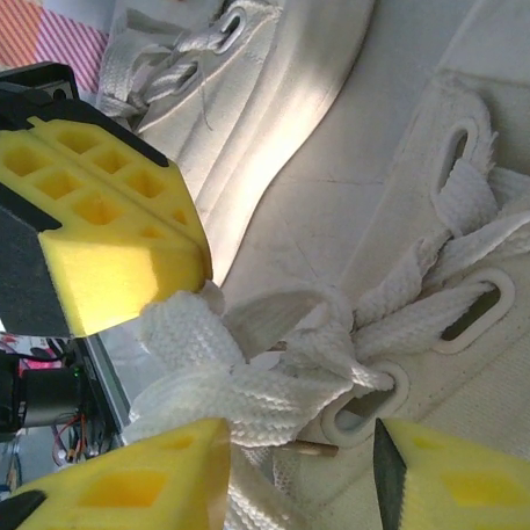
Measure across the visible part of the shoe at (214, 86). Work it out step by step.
Actual size ≈ 11.6 cm
Edges: (114, 25), (303, 141)
Size in pixels = √((303 - 114)² + (141 - 25)²) = 222 px
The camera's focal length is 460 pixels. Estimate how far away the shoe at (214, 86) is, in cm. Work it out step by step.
Depth = focal length · actual size / size in pixels = 460 · 11.6 / 222 = 24.0 cm
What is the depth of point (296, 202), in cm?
25.1
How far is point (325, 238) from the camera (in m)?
0.229
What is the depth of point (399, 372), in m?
0.109
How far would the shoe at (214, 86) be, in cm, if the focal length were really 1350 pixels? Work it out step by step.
Depth = focal length · actual size / size in pixels = 1350 · 11.6 / 222 = 70.5 cm
